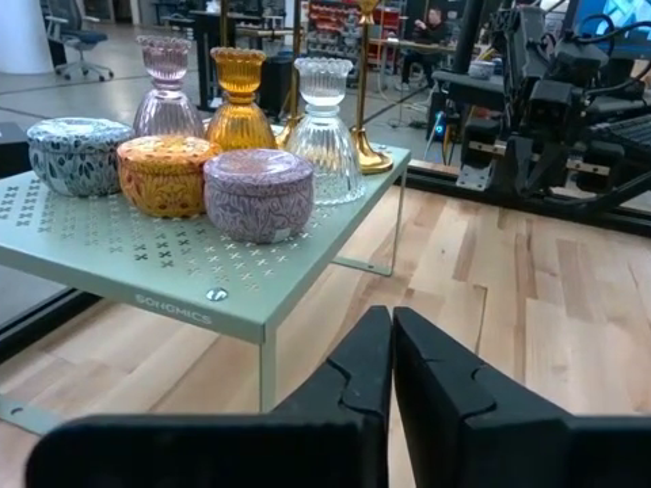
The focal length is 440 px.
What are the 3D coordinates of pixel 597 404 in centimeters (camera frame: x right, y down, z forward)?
(19.2, 11.4, 29.6)

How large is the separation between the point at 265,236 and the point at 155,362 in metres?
0.149

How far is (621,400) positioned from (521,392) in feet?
1.025

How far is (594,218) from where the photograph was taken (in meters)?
0.530

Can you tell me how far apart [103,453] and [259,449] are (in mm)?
13

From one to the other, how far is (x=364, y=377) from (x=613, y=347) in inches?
14.23

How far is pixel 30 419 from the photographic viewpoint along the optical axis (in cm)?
29.4

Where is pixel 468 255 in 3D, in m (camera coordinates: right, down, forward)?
(0.151, 0.012, 0.453)

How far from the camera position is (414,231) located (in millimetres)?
493

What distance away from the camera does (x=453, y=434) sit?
6.2 cm

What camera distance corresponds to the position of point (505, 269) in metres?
0.432

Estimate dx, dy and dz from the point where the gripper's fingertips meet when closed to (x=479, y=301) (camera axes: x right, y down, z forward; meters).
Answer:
(0.123, 0.032, 0.281)

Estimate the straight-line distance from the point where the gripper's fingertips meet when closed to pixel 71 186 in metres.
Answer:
0.277

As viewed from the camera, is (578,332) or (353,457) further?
(578,332)

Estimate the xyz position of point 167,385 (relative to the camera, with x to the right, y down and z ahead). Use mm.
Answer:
(-112, 101, 317)

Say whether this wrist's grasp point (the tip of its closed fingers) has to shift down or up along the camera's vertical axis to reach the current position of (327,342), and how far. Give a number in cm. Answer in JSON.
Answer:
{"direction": "down", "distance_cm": 5.9}

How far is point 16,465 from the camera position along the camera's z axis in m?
0.269

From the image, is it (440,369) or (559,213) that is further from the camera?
(559,213)

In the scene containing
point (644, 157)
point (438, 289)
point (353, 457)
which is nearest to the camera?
point (353, 457)

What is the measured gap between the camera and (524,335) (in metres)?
0.354

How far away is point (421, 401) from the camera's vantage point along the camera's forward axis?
7.8cm

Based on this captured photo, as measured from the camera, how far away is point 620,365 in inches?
12.76

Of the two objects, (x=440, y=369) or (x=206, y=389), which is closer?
(x=440, y=369)

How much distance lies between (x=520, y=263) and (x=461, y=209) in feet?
0.387

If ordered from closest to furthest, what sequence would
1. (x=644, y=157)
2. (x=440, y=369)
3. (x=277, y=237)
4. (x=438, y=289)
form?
(x=440, y=369) < (x=277, y=237) < (x=438, y=289) < (x=644, y=157)

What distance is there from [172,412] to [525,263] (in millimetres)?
352

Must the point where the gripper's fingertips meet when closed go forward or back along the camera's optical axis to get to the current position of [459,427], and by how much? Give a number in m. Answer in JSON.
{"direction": "back", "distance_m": 0.049}
